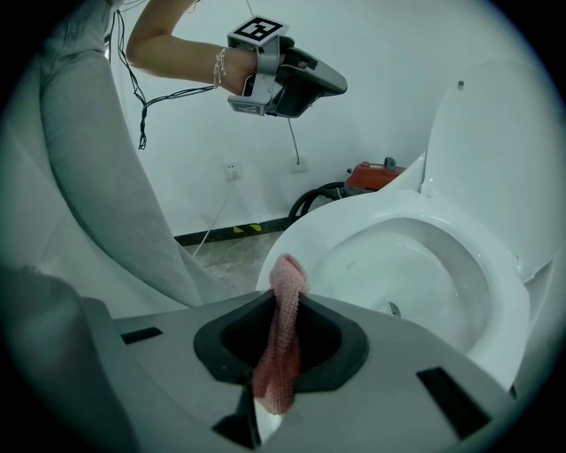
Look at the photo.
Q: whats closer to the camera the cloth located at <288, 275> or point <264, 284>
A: The cloth located at <288, 275>.
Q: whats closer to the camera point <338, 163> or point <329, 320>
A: Point <329, 320>.
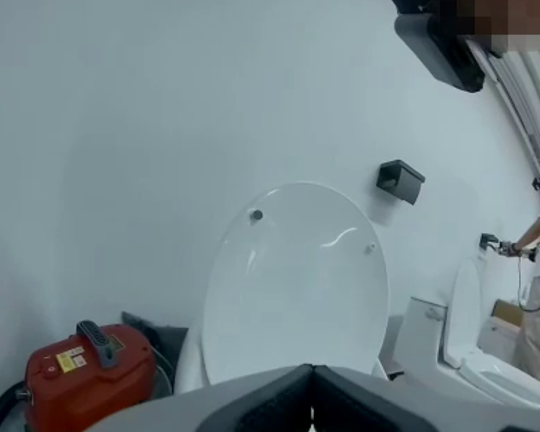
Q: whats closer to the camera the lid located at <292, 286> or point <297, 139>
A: The lid located at <292, 286>.
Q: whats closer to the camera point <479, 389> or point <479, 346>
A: Point <479, 389>.
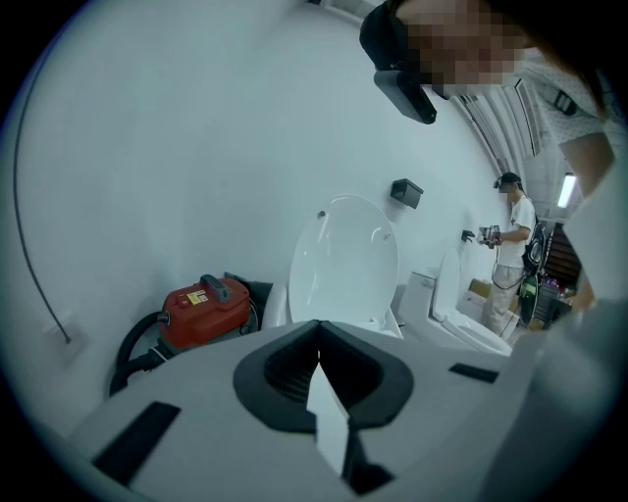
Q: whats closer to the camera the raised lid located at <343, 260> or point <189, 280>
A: The raised lid located at <343, 260>.
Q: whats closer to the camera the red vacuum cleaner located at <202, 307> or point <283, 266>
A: The red vacuum cleaner located at <202, 307>.
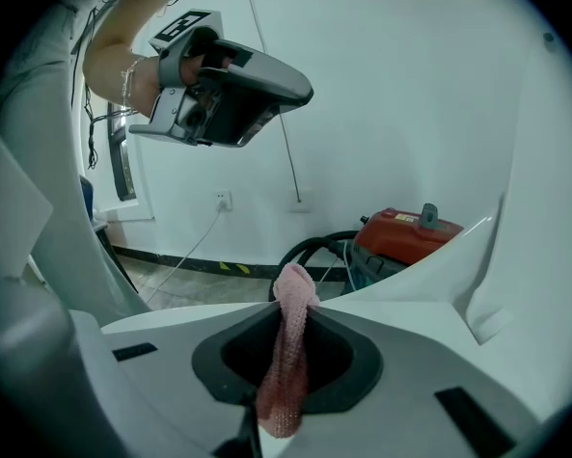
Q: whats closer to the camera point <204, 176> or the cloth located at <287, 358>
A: The cloth located at <287, 358>.
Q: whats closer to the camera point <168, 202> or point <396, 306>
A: Point <396, 306>.
